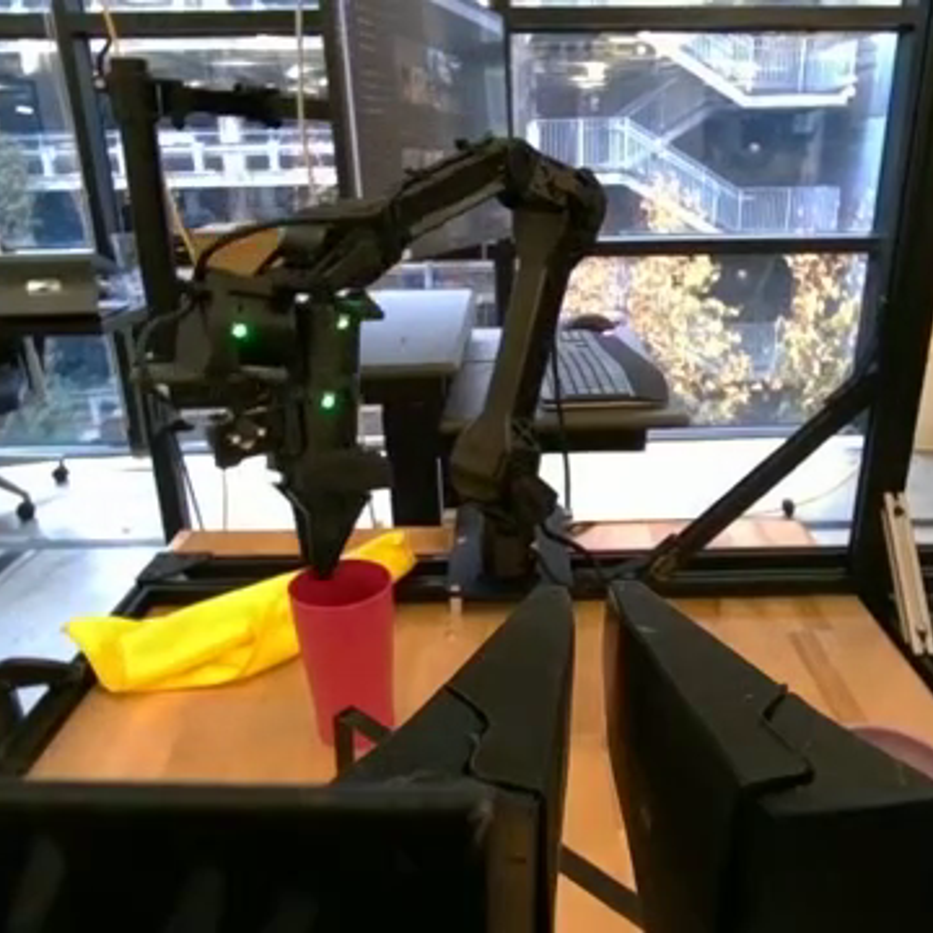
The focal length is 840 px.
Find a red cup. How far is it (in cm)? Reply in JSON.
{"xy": [340, 605], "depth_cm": 59.3}
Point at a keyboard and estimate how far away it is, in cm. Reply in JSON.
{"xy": [612, 377], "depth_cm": 133.5}
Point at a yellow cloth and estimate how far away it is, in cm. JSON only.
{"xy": [221, 638], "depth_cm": 73.5}
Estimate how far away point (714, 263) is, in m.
3.412
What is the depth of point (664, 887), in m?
0.077
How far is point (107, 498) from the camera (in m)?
3.512
